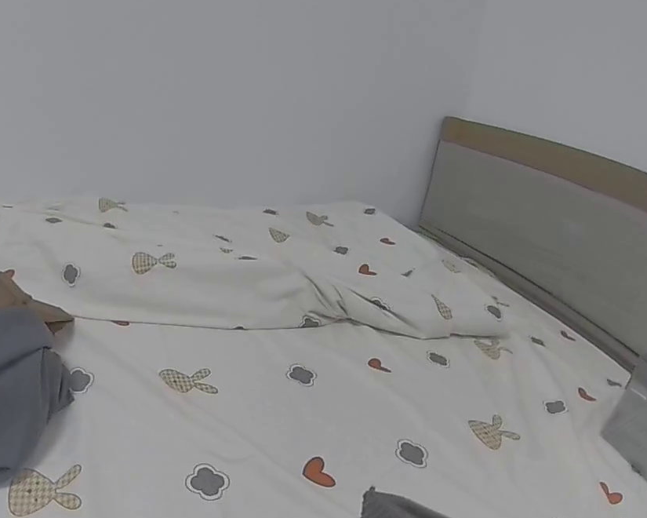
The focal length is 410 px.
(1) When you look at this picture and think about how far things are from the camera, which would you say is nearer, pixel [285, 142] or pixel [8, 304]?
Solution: pixel [8, 304]
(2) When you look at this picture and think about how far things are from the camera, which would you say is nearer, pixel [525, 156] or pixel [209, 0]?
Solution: pixel [209, 0]
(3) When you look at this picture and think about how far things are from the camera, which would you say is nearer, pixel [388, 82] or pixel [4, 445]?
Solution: pixel [4, 445]
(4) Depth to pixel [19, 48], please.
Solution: 757 millimetres
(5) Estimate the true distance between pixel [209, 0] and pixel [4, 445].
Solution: 1110 millimetres
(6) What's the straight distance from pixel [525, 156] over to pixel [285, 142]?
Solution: 741 millimetres
